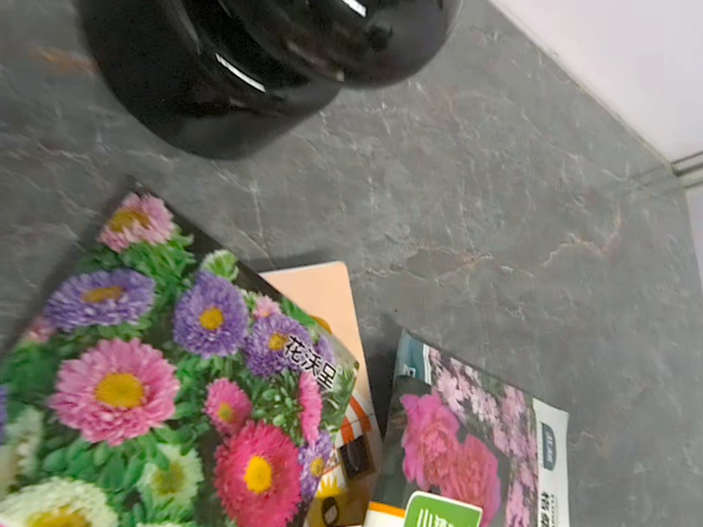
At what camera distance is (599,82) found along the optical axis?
579 mm

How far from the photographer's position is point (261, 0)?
0.16 m

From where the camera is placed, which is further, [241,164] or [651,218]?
[651,218]

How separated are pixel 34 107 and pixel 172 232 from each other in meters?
0.06

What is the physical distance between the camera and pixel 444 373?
296 mm

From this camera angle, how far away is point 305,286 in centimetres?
25.4

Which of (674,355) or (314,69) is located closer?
(314,69)

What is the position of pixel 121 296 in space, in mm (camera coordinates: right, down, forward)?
(-76, 10, 195)

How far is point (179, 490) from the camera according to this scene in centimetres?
19.3

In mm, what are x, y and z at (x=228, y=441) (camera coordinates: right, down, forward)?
(-44, 60, 209)

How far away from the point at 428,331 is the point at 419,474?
0.08 meters

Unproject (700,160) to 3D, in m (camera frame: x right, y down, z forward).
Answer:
(0.435, -0.120, 0.716)

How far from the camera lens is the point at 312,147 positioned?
0.916 ft

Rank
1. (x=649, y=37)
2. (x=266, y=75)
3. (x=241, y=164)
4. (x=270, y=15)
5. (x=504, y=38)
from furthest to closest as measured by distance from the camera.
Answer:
(x=649, y=37) > (x=504, y=38) > (x=241, y=164) > (x=266, y=75) > (x=270, y=15)

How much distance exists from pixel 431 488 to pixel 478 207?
174 mm

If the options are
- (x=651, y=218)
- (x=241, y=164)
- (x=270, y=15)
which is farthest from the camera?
(x=651, y=218)

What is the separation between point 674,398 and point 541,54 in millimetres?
315

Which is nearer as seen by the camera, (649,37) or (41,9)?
(41,9)

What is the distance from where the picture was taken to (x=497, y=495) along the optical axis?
29.4 centimetres

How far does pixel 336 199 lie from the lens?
281mm

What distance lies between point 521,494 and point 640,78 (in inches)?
16.90

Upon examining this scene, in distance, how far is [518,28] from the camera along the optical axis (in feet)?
1.53

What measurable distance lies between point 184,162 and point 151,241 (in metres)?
0.04
